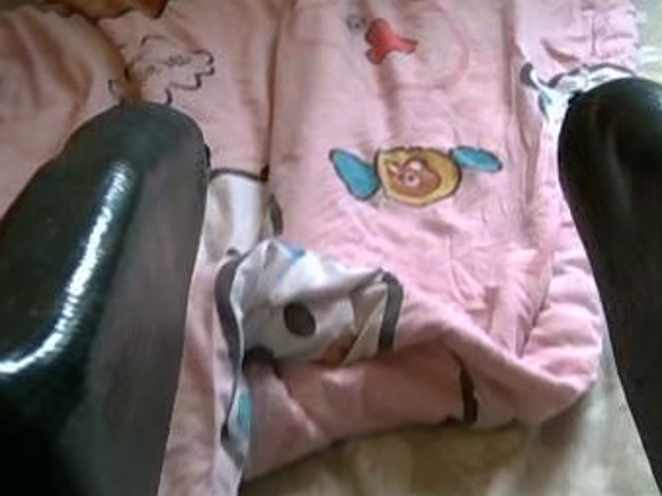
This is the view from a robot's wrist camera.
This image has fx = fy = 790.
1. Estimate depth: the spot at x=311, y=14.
Estimated at 0.781 m.
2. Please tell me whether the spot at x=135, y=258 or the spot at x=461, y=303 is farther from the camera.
The spot at x=461, y=303 is farther.
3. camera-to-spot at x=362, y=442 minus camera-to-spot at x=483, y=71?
Close to -0.279 m.
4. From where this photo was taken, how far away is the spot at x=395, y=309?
Estimated at 0.458 m.
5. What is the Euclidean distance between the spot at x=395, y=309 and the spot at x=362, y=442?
My estimate is 0.085 m.
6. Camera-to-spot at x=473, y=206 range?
It's roughly 0.614 m from the lens.
